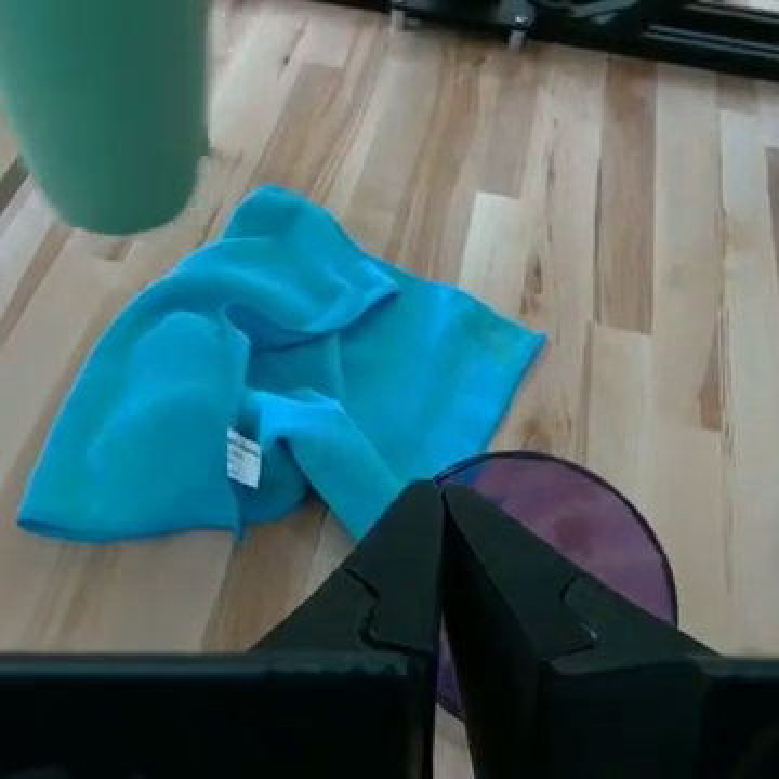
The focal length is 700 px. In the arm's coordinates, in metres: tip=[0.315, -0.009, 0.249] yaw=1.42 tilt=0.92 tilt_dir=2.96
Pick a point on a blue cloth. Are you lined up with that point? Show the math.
Blue cloth: pixel (297, 345)
Going straight down, the gripper lands at: (383, 736)
Gap right in the image ≈ -0.054 m
Gap up in the image ≈ 0.206 m
Image right, in the arm's axes = (cos(yaw), sin(yaw)) = (cos(1.42), sin(1.42)) = (0.150, 0.989)
Image up, in the arm's axes = (-sin(yaw), cos(yaw)) = (-0.989, 0.150)
Move = gap right × image right + gap up × image up = -0.054 × (0.150, 0.989) + 0.206 × (-0.989, 0.150) = (-0.212, -0.023) m
Goal = tip + move = (0.315, -0.009) + (-0.212, -0.023) = (0.103, -0.032) m
Distance to move = √((-0.212)² + (-0.023)²) = 0.213 m
Lined up (within 0.02 m)? 0.213 ≥ 0.02, so no
